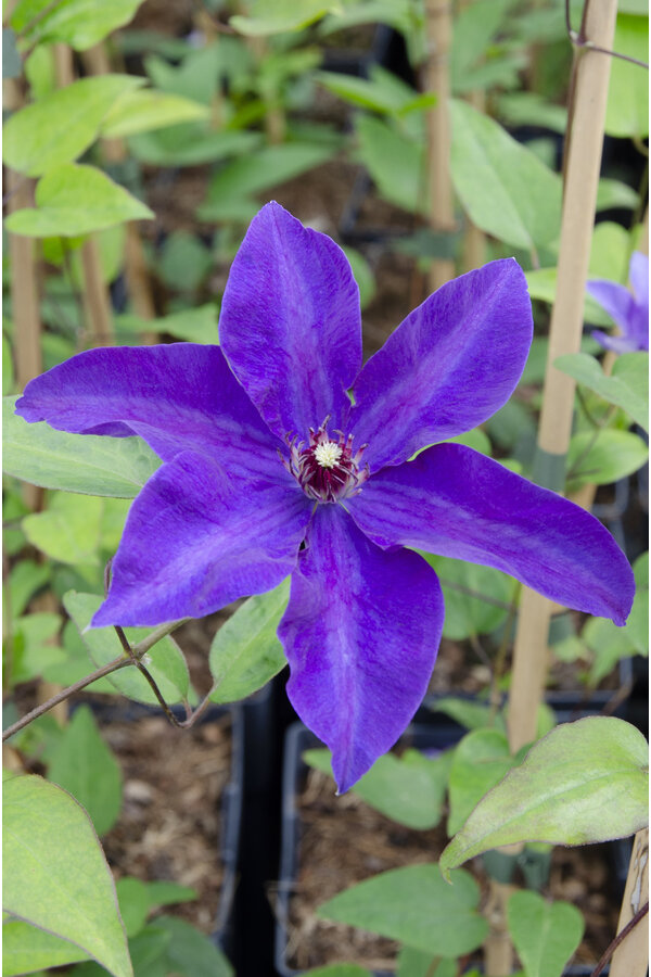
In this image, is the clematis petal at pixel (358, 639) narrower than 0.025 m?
No
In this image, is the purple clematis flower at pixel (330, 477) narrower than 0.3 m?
Yes
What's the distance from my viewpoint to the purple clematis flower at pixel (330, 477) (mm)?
387 mm
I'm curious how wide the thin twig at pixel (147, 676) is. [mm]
2 mm
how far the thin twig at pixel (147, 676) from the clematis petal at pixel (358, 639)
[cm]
6.3 cm
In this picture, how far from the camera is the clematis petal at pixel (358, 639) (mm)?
360 mm
